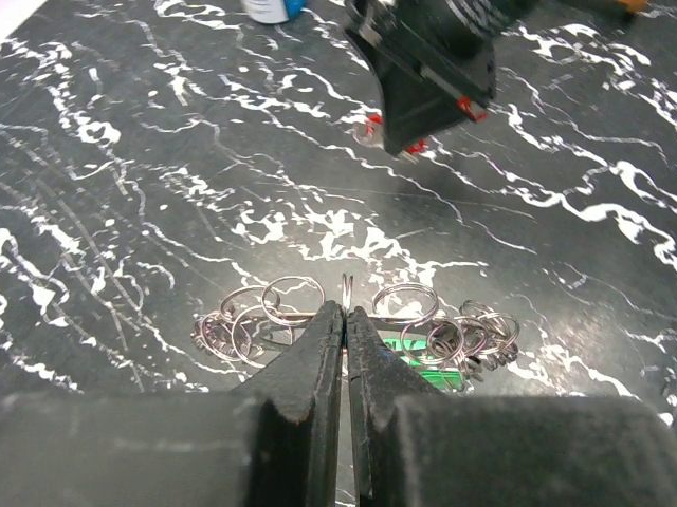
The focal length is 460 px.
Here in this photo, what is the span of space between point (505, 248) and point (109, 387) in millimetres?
320

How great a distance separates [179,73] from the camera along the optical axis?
0.447 m

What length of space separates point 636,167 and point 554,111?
0.263ft

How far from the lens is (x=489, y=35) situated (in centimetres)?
23.9

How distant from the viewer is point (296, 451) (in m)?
0.047

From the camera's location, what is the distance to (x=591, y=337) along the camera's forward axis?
0.320 meters

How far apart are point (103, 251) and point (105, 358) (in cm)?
9.1

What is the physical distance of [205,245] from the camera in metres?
0.380

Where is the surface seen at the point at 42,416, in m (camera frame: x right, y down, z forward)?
(-0.021, 0.012, 0.033)

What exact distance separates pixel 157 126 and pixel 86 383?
0.233m

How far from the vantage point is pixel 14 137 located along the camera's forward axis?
1.453 ft

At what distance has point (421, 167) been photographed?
0.382m

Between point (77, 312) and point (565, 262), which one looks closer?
point (565, 262)

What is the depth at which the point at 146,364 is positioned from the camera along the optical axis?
1.150ft

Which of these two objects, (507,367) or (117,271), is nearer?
(507,367)

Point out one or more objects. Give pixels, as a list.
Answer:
- keyring (406,287)

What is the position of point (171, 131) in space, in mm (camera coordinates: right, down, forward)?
(-153, -112, 424)

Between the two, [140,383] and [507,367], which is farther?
[140,383]
